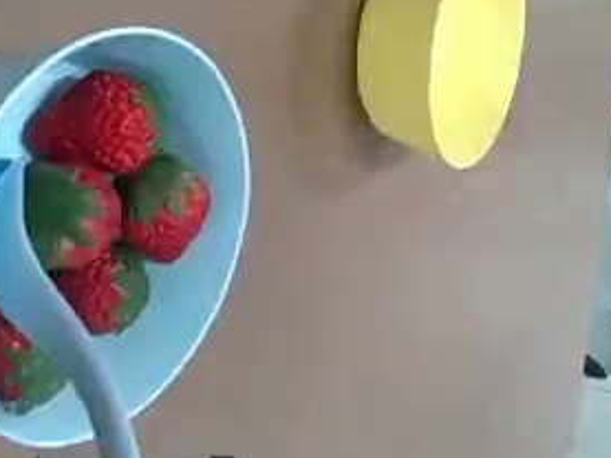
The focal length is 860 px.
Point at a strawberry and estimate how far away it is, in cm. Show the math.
Location: (168, 197)
Opposite edges: (130, 245), (188, 168)
Apparent size = sqrt((188 - 130)^2 + (245 - 168)^2) = 96 px
Physical size ≈ 3.0 cm
Depth = focal length * physical size / apparent size = 860 * 3.0 / 96 = 26.9 cm
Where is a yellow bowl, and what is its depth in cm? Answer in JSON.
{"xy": [429, 49], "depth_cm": 38.1}
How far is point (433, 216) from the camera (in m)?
0.536
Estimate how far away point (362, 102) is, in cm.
42.7
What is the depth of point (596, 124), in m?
0.808
